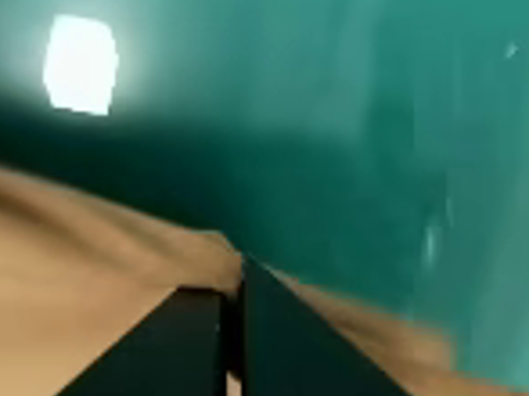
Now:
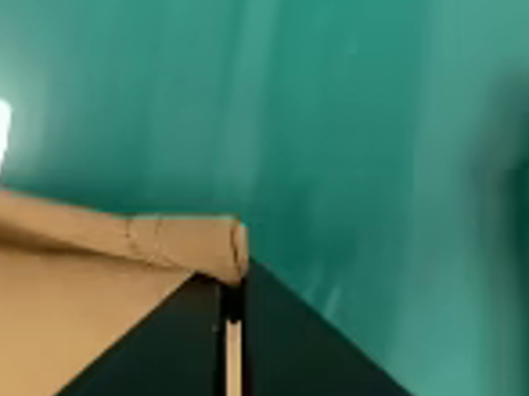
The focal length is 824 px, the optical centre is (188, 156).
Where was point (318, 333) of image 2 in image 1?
on the gripper
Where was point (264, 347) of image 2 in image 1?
on the gripper
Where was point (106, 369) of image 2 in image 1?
on the gripper
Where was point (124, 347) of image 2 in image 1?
on the gripper
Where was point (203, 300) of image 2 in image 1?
on the gripper
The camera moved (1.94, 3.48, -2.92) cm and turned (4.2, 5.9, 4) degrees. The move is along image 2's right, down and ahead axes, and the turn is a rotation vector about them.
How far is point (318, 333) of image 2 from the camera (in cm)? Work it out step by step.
Same point in image 1: it moves with the camera, so can't triangulate
Depth ≈ 12.7 cm
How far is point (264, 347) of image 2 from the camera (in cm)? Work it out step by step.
Same point in image 1: it moves with the camera, so can't triangulate
Depth ≈ 12.4 cm
